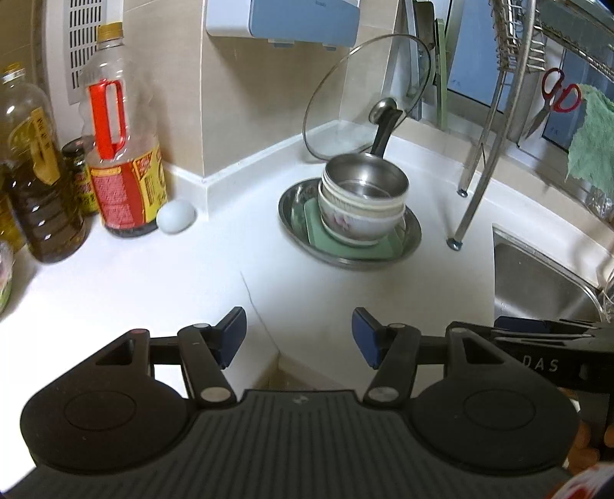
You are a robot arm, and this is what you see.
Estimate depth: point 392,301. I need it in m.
Roughly 0.338 m.
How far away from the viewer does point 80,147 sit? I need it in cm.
That's 31.9 cm.
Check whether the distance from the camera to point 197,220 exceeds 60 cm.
no
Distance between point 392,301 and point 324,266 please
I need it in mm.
Close to 98 mm.
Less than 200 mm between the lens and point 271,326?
no
